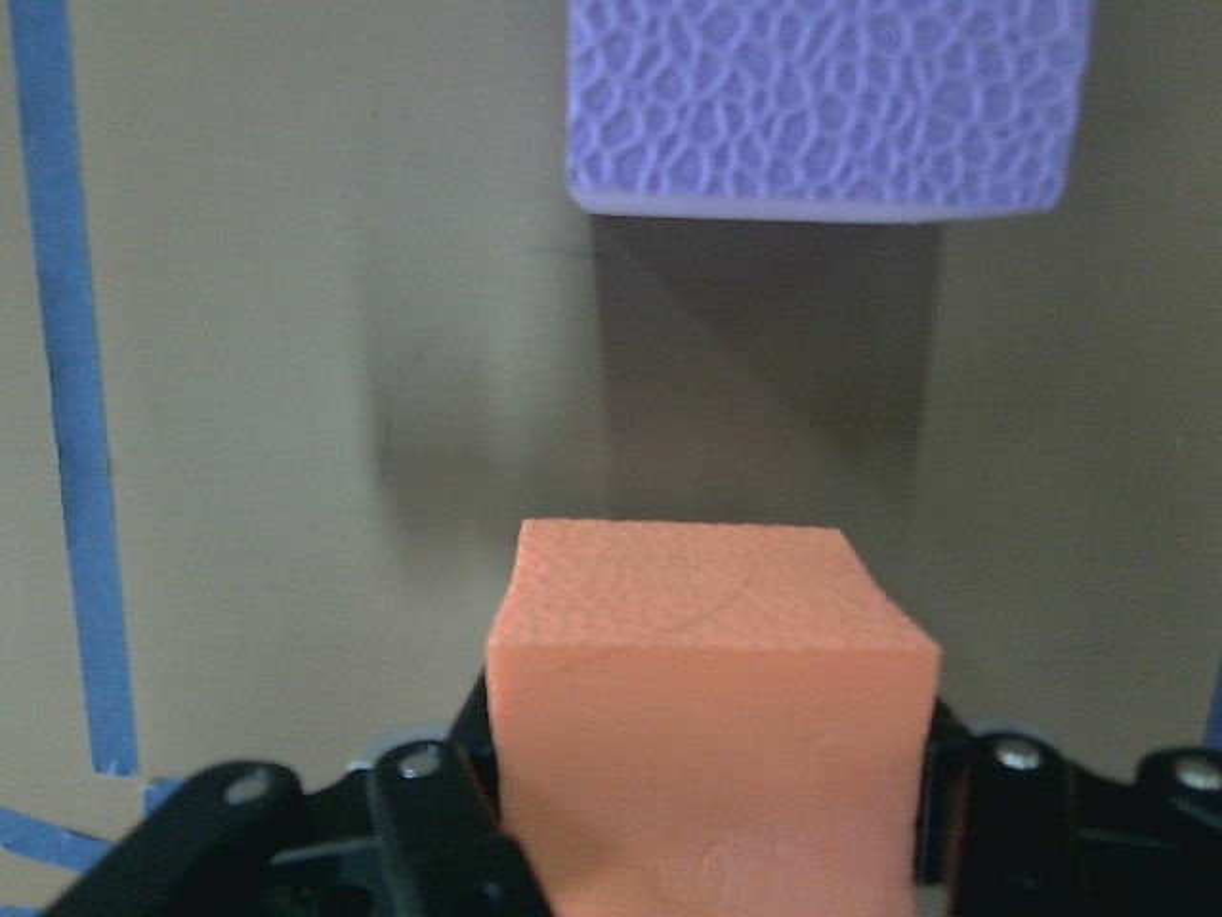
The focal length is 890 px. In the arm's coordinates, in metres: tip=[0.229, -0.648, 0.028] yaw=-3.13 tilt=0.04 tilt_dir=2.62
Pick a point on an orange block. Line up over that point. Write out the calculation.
Orange block: pixel (711, 692)
Going straight down, the gripper lands at: (690, 672)
Gap right in the picture ≈ -0.001 m
Gap up in the picture ≈ 0.018 m (measured parallel to the ground, though from here the point appears below the landing spot)
Picture right, in the arm's axes = (cos(yaw), sin(yaw)) = (cos(-3.13), sin(-3.13)) = (-1.000, -0.012)
Picture up, in the arm's axes = (-sin(yaw), cos(yaw)) = (0.012, -1.000)
Move = gap right × picture right + gap up × picture up = -0.001 × (-1.000, -0.012) + 0.018 × (0.012, -1.000) = (0.001, -0.018) m
New position = tip + move = (0.229, -0.648) + (0.001, -0.018) = (0.230, -0.666) m
Distance to move = √(0.001² + (-0.018)²) = 0.018 m
Lined up before moving (within 0.02 m)? 0.018 < 0.02, so yes
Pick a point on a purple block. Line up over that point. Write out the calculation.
Purple block: pixel (749, 109)
Going straight down, the gripper lands at: (690, 672)
Gap right in the picture ≈ 0.004 m
Gap up in the picture ≈ 0.088 m
Picture right, in the arm's axes = (cos(yaw), sin(yaw)) = (cos(-3.13), sin(-3.13)) = (-1.000, -0.012)
Picture up, in the arm's axes = (-sin(yaw), cos(yaw)) = (0.012, -1.000)
Move = gap right × picture right + gap up × picture up = 0.004 × (-1.000, -0.012) + 0.088 × (0.012, -1.000) = (-0.003, -0.088) m
New position = tip + move = (0.229, -0.648) + (-0.003, -0.088) = (0.226, -0.736) m
Distance to move = √((-0.003)² + (-0.088)²) = 0.088 m
Lined up before moving (within 0.02 m)? 0.088 ≥ 0.02, so no
